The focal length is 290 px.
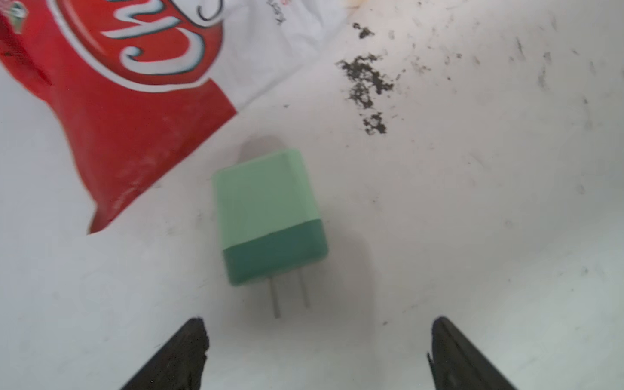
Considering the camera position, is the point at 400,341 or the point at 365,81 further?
the point at 365,81

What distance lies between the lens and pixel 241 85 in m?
0.137

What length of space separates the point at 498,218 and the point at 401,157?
0.053 metres

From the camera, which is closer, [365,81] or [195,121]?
[195,121]

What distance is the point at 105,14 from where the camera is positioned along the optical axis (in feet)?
0.446

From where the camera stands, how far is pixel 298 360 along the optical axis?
0.432 ft

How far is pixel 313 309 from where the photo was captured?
0.443 feet

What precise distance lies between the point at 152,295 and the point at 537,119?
20.8 centimetres

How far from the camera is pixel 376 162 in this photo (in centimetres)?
14.6

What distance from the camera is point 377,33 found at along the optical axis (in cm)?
16.1

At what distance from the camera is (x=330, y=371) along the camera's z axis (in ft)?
0.426

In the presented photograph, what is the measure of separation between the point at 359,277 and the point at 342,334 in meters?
0.023

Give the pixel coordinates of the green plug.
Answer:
[270, 216]

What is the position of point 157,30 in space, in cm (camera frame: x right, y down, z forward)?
(-7.6, -7.6, 13.8)

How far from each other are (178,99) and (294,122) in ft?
0.186

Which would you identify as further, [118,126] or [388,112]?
[388,112]

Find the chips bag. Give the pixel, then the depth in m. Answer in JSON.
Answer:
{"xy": [121, 47], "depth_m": 0.132}

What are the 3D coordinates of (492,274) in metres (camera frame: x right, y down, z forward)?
(0.082, 0.033, 0.133)

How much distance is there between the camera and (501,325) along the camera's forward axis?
5.08 inches
